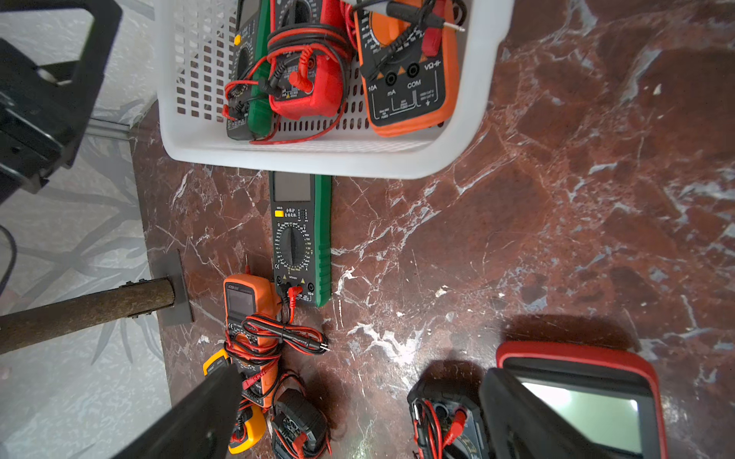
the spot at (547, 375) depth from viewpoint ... 180mm
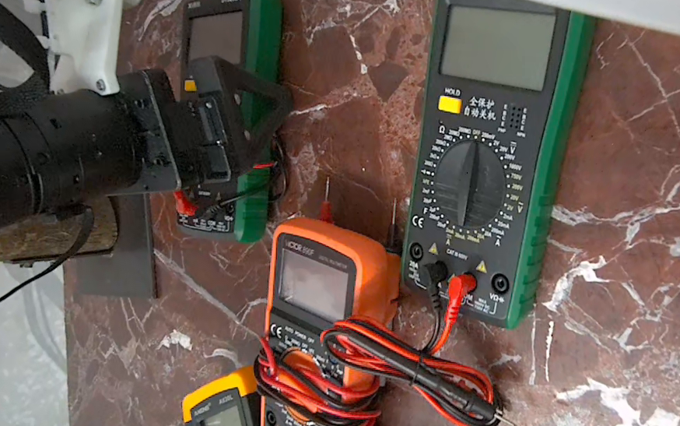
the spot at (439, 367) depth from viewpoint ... 288mm
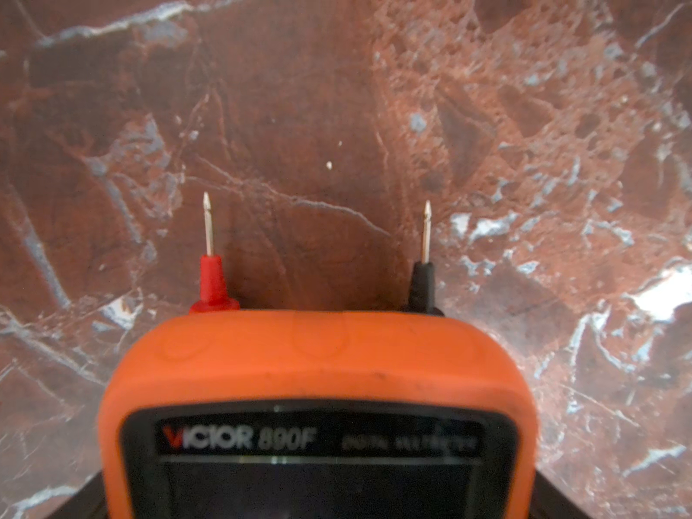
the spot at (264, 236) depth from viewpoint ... 86mm
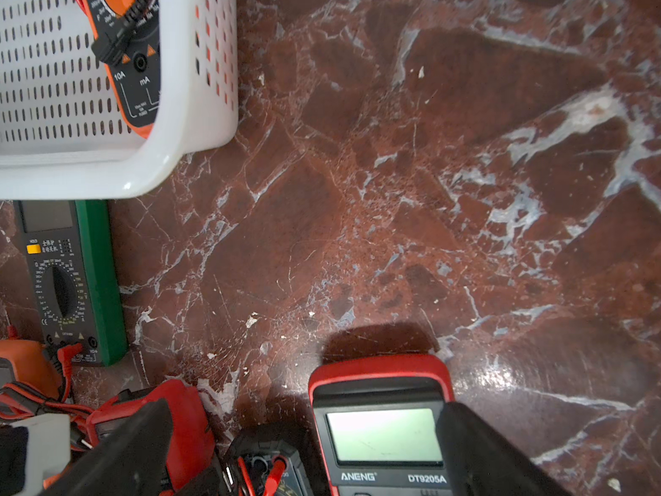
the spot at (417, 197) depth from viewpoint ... 185mm
